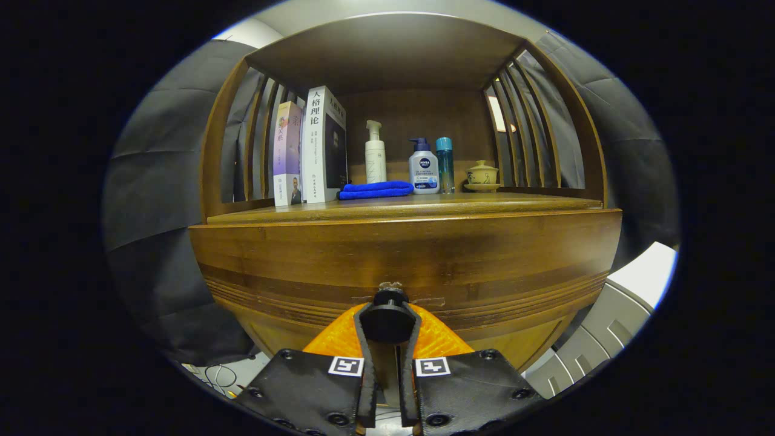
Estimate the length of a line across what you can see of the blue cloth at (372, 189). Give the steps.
True span ≈ 13.4 cm
Endpoints: (339, 192), (413, 187)
Span in pixels = √((413 - 339)² + (192 - 187)²) = 74 px
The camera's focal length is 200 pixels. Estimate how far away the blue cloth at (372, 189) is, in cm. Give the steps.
Distance = focal length · true span / span in pixels = 200 · 13.4 / 74 = 36.2 cm
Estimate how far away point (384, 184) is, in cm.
35.4
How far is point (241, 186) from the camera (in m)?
0.628
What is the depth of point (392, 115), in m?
0.472
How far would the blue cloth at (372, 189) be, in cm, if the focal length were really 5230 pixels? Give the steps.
Distance = focal length · true span / span in pixels = 5230 · 13.4 / 74 = 947.1 cm
